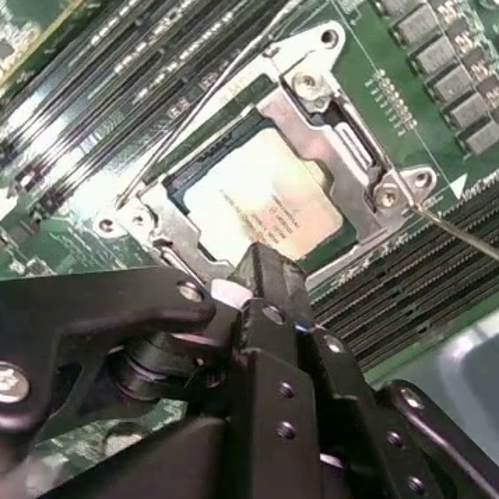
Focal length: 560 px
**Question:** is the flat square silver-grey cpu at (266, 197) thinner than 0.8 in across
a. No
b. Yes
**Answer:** a

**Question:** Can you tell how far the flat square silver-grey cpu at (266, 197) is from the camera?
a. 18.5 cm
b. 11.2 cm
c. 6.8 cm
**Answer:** a

